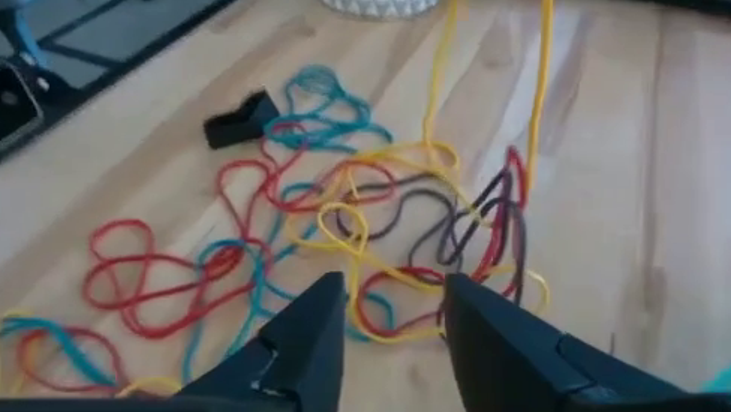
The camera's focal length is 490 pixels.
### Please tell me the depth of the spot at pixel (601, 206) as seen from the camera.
28.7 centimeters.

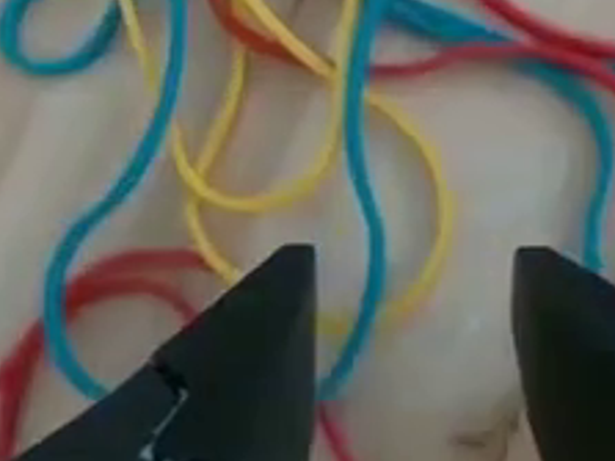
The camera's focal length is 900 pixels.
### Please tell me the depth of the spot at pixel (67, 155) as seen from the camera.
14.8 centimeters.

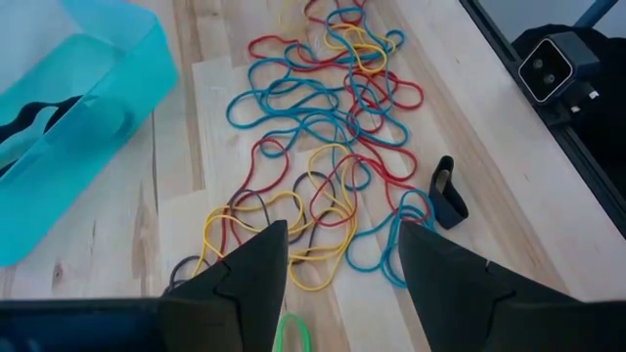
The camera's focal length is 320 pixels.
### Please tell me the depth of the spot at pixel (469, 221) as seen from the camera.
25.7 centimeters.

